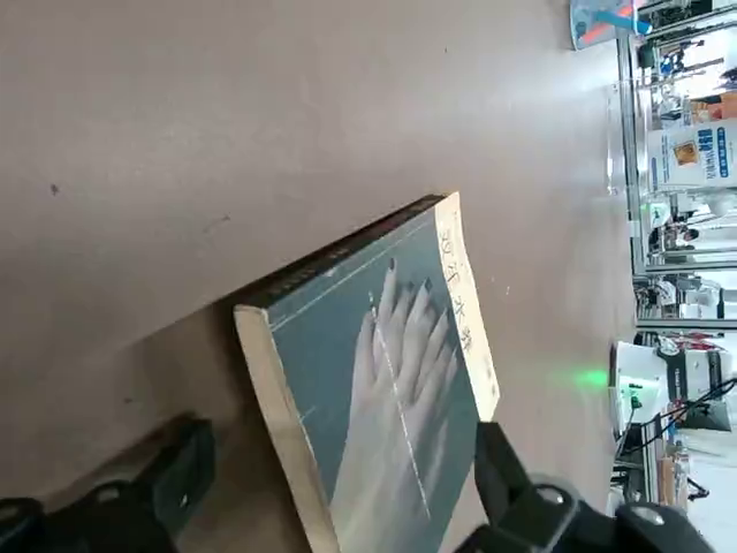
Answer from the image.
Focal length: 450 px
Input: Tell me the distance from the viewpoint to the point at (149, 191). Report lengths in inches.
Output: Approx. 5.6 in
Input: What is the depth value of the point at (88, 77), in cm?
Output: Approx. 12.9 cm
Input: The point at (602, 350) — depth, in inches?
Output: Approx. 37.7 in
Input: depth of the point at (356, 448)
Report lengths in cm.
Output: Approx. 17.3 cm
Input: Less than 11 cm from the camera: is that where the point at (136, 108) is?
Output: No
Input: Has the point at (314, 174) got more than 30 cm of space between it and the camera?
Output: No
